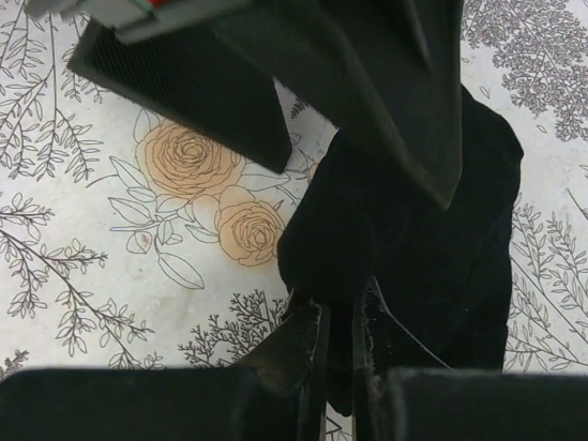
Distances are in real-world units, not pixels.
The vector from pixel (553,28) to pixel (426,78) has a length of 0.189 m.
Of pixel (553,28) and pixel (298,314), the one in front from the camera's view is pixel (298,314).
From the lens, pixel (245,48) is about 0.075 m away.
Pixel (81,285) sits 0.173 m from the camera.
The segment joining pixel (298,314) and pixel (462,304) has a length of 0.072 m.
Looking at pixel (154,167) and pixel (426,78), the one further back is pixel (154,167).
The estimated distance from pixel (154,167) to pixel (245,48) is 0.124 m.
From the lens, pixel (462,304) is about 0.154 m away.
